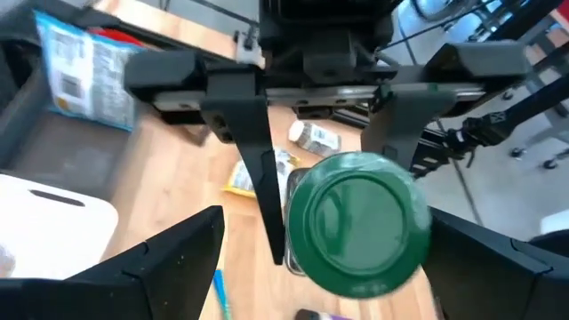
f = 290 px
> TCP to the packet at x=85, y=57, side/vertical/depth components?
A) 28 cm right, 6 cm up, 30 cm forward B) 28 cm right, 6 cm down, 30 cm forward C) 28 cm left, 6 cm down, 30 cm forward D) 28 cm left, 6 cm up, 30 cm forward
D
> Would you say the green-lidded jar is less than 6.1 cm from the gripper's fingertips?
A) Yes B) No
A
